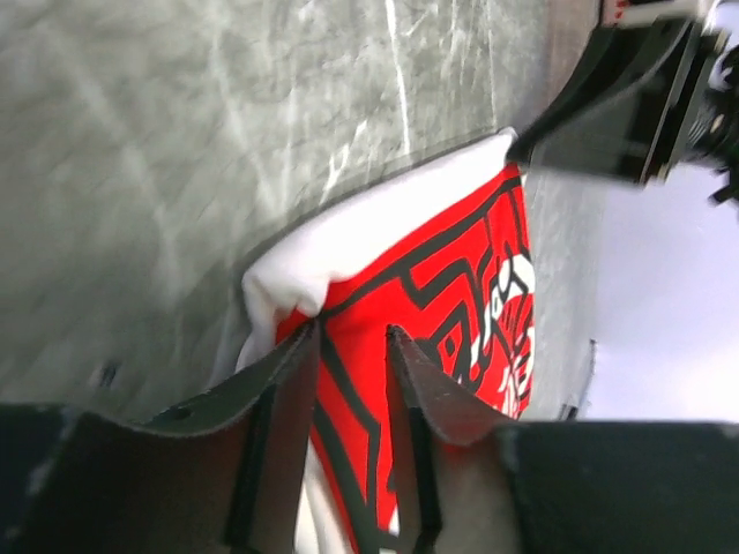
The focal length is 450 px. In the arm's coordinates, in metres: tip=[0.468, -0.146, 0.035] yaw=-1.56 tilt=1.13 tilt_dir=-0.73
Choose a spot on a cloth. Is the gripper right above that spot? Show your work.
Cloth: at (424, 254)
Where the gripper would land: (329, 329)
Error right in the image ≈ 0.064 m
Error up in the image ≈ 0.020 m
Image right, in the arm's axes = (cos(yaw), sin(yaw)) = (cos(-1.56), sin(-1.56)) = (0.011, -1.000)
Image up, in the arm's axes = (-sin(yaw), cos(yaw)) = (1.000, 0.011)
Move = error right × image right + error up × image up = 0.064 × (0.011, -1.000) + 0.020 × (1.000, 0.011) = (0.021, -0.064) m
New position = tip + move = (0.468, -0.146) + (0.021, -0.064) = (0.489, -0.210) m
Length of the move = √(0.021² + (-0.064)²) = 0.067 m
Lined up (within 0.02 m)? 0.067 ≥ 0.02, so no
